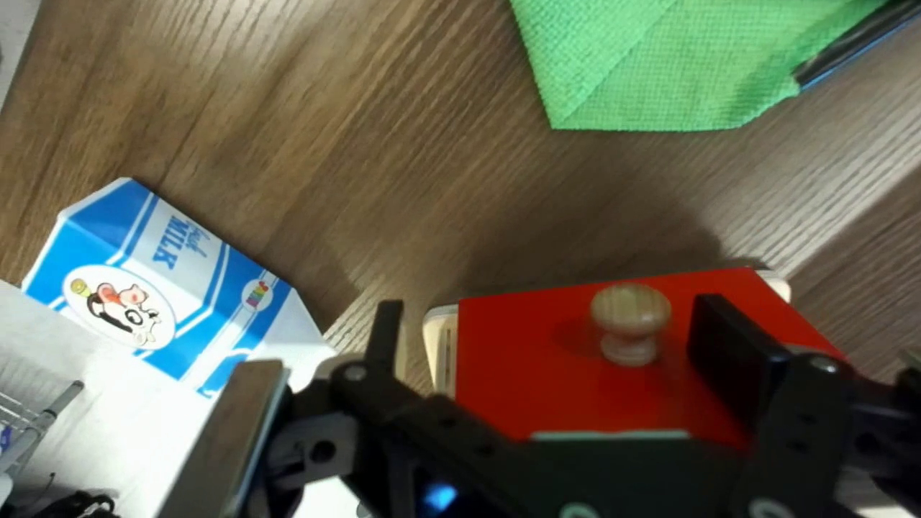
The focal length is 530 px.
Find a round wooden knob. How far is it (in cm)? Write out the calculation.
Location: (630, 316)
Endpoints: (630, 283), (630, 366)
Size in pixels = 366 - 283 = 83 px
Actual size ~ 2.5 cm
Depth = focal length * actual size / size in pixels = 530 * 2.5 / 83 = 16.0 cm
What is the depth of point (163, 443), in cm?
122.7
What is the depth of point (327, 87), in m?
0.192
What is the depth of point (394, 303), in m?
0.151
